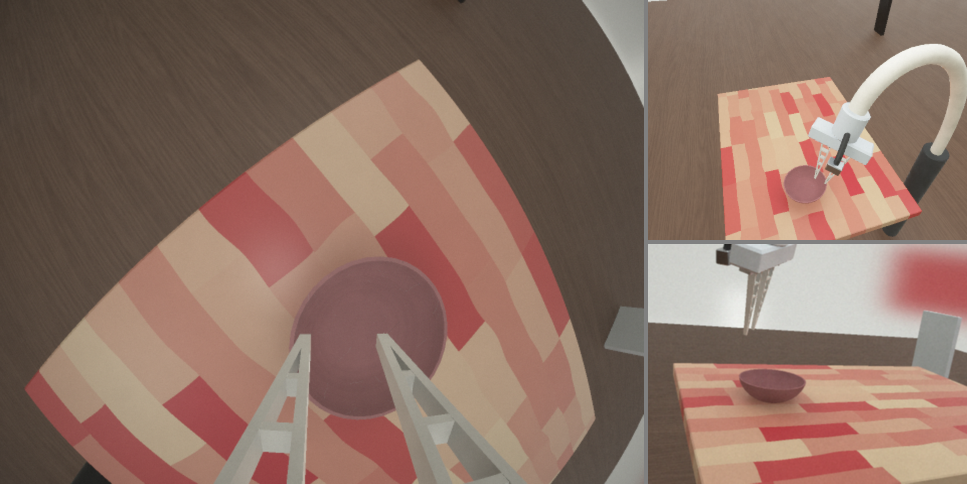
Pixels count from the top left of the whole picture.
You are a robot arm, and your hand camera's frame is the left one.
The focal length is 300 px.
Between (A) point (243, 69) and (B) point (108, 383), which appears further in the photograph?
(A) point (243, 69)

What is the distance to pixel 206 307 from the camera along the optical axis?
225mm

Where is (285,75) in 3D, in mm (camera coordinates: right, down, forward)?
(-119, -553, 890)

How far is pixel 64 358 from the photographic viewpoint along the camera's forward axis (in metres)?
0.189

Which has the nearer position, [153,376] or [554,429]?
[153,376]

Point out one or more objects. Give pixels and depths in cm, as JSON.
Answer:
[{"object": "bowl", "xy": [355, 328], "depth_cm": 24.9}]

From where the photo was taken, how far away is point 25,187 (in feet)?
2.170

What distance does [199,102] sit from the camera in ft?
2.697

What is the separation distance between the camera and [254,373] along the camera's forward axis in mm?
231

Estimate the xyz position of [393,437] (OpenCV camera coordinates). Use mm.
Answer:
(74, 200, 258)

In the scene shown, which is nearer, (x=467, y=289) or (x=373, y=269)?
(x=373, y=269)

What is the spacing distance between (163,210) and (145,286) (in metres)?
0.669

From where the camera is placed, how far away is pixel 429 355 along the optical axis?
23.6 cm

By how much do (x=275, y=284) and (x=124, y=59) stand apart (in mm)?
1073

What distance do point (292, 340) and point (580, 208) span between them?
1.821 m

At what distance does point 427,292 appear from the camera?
0.235m

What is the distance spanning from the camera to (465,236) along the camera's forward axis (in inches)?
11.19

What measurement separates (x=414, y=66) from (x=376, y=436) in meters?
0.391
